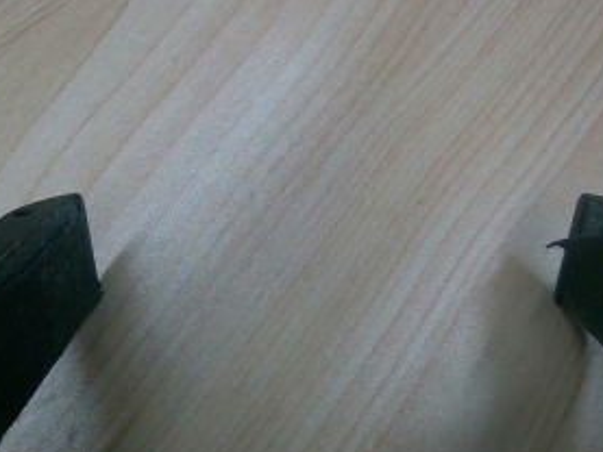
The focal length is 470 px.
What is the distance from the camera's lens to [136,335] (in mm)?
92

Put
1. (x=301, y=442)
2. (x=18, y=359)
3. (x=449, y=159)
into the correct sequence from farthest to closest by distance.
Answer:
(x=449, y=159) → (x=301, y=442) → (x=18, y=359)

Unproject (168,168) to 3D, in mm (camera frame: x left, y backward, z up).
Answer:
(30, -105, 13)

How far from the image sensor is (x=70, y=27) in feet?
0.394

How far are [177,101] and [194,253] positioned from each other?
39 mm

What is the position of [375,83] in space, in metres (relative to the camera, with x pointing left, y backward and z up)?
(-0.018, -0.115, 0.035)

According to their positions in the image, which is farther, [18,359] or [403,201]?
[403,201]

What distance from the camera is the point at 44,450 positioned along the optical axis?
0.084 metres

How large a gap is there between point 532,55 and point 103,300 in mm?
117

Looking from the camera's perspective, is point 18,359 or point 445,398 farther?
point 445,398

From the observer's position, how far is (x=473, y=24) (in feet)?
0.404

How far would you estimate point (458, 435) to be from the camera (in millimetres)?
87

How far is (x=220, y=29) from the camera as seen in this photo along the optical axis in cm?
12.1

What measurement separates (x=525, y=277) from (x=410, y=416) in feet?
0.123

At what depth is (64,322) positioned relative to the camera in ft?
0.243

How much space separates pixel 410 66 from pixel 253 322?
7.3 centimetres

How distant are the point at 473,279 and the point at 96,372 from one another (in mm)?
77

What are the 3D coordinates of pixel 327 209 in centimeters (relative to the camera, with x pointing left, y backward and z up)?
(-0.6, -10.3, 0.4)

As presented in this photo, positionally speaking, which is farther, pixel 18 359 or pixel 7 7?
pixel 7 7

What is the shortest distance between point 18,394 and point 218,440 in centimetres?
3.6

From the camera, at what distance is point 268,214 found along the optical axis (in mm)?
102

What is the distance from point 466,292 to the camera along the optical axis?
9.7 cm

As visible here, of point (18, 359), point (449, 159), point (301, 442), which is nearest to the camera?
point (18, 359)
